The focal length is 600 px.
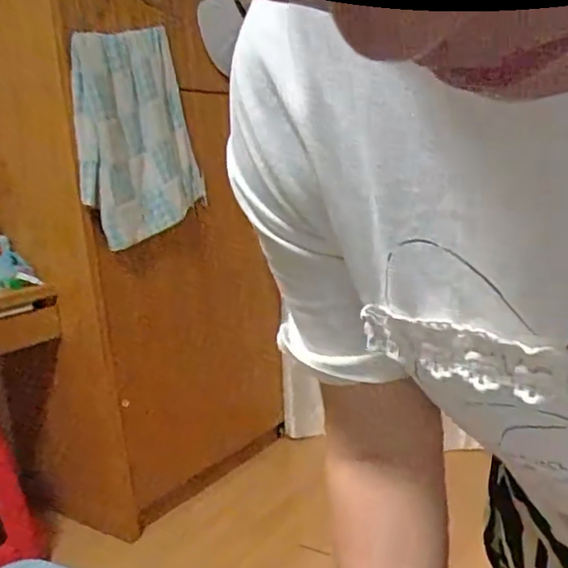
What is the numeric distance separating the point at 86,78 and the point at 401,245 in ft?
4.780

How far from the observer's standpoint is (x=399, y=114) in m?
0.252

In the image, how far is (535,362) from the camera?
0.844ft

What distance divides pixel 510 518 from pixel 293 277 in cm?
31.7

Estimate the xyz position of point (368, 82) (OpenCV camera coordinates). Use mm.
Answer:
(36, -85, 255)

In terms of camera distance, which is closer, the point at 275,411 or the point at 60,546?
the point at 60,546

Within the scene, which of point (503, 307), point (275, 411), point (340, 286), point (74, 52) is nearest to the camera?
point (503, 307)

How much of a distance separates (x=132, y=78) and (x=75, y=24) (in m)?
0.196

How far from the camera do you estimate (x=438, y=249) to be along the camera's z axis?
0.265 meters

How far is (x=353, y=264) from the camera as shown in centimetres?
29.6

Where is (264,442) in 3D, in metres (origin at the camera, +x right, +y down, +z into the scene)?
(-0.075, 0.625, 2.374)

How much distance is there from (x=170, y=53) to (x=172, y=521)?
1.464 metres

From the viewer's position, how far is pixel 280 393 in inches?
97.83

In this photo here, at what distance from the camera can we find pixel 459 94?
0.759 feet

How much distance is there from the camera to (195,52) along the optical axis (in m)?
1.880

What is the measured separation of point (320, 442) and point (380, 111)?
2.253m

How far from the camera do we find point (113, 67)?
159.4 centimetres

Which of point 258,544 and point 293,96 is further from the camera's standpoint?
point 258,544

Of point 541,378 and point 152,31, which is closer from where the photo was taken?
point 541,378

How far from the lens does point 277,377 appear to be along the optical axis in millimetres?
2483

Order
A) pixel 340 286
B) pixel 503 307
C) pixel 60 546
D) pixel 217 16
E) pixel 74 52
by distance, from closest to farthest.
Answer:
pixel 503 307, pixel 340 286, pixel 74 52, pixel 60 546, pixel 217 16

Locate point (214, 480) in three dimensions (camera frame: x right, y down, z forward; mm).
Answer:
(-252, 708, 2180)

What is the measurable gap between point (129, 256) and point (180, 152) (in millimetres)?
352
